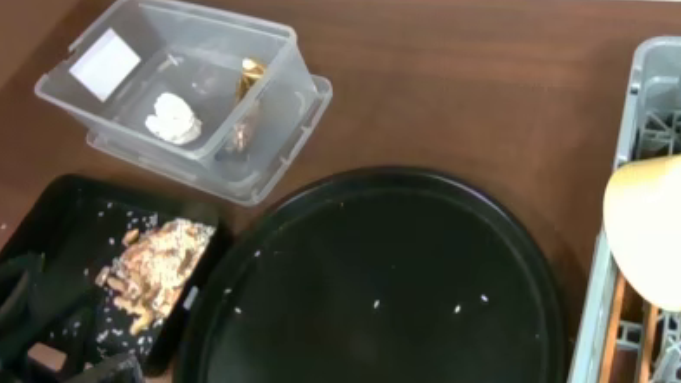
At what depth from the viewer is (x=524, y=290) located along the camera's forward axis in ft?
1.60

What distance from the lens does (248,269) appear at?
0.61m

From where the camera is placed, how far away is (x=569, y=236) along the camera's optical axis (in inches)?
19.81

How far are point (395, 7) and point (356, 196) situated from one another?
11.97 inches

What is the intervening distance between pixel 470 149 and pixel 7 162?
0.67m

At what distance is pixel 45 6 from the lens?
3.358 ft

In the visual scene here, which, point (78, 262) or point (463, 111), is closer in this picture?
point (463, 111)

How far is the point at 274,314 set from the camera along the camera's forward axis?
571 millimetres

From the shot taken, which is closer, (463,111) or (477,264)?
(477,264)

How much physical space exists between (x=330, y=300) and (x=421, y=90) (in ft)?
0.90

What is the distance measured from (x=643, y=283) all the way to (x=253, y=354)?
359 millimetres

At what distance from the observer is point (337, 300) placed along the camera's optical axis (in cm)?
55.3

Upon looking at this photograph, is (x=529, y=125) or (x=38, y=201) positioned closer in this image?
(x=529, y=125)

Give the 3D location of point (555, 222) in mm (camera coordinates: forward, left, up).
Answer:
(516, -205, -30)

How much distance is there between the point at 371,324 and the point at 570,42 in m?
0.39

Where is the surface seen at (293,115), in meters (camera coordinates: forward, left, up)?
(0.668, 0.052, 0.089)

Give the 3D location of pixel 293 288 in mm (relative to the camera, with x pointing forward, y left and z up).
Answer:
(579, 45, -97)

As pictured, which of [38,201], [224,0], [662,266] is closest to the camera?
[662,266]

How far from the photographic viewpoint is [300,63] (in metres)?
0.65

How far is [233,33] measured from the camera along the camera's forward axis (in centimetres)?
72.2

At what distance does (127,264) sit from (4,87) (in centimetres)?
50.4

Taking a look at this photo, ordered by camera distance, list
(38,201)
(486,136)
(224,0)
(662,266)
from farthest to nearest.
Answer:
(224,0), (38,201), (486,136), (662,266)

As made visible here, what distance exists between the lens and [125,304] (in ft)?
2.11
